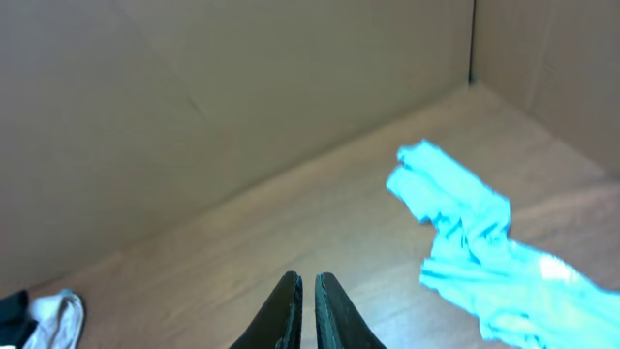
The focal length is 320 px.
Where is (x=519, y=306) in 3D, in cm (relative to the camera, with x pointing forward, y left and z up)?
(48.7, -33.3, -20.9)

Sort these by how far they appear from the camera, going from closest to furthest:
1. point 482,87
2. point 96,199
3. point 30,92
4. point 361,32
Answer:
1. point 30,92
2. point 361,32
3. point 96,199
4. point 482,87

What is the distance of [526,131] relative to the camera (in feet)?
2.308

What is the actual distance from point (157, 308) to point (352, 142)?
24.91 inches

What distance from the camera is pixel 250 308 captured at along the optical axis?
65.7 cm

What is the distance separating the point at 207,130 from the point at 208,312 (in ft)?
1.316

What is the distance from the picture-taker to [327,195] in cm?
77.5

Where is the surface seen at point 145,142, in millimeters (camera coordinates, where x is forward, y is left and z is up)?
(676, 349, 67)

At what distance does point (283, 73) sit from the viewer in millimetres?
672

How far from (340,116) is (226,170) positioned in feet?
1.065

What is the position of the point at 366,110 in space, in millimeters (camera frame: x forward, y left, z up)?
(823, -156, 165)

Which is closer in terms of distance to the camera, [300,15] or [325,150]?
[300,15]

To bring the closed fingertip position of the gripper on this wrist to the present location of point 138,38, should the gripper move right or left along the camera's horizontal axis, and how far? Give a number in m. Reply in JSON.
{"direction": "left", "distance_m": 0.287}

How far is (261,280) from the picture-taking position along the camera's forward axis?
690 mm

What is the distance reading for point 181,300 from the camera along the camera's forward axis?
0.724 metres

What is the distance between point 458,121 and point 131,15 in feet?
2.397

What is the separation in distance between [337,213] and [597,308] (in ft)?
1.513

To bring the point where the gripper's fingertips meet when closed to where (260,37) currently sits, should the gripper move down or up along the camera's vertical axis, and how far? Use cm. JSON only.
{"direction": "up", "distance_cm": 29.5}

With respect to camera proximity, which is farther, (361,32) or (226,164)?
(226,164)

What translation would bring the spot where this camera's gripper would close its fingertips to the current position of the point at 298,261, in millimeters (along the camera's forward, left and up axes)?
(594, 18, -158)

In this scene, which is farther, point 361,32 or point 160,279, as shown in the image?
point 160,279

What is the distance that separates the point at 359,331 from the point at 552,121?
81.0 cm

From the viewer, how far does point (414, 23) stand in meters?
0.693

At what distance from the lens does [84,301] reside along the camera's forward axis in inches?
32.26

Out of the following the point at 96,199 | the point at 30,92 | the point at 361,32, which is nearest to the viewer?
the point at 30,92

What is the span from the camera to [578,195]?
1.909ft

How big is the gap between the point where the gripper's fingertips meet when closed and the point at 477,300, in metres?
0.539
